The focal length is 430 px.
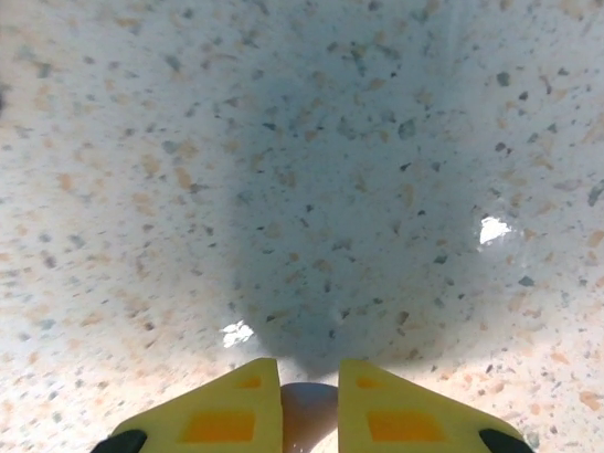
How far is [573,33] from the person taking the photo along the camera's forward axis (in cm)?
6.9

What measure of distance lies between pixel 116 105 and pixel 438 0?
0.201ft

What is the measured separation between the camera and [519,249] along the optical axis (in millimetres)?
84

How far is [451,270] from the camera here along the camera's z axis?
0.09 metres

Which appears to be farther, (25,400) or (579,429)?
(25,400)

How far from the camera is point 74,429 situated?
120 mm

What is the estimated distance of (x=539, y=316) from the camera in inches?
3.49

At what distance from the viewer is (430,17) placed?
7.1 cm

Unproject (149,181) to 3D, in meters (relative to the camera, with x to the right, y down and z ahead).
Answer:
(-0.031, -0.009, 0.088)

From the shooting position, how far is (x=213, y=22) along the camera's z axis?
2.96 inches

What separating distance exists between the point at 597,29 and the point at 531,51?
1.0 centimetres

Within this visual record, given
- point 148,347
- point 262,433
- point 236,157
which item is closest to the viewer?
point 262,433

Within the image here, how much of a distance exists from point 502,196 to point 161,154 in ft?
0.22

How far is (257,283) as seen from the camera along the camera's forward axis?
9.4 cm

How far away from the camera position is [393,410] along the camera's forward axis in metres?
0.07

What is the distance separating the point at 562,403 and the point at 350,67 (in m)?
0.09

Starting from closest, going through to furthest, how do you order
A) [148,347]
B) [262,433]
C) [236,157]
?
[262,433] → [236,157] → [148,347]

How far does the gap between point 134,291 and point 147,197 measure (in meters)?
0.02

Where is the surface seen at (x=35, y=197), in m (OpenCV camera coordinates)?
(-0.058, -0.006, 0.093)

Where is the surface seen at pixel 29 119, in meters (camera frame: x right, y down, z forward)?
(-0.055, -0.022, 0.087)

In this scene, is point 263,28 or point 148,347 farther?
point 148,347

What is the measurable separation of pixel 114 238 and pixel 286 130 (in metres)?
0.04

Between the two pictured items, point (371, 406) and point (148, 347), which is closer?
point (371, 406)
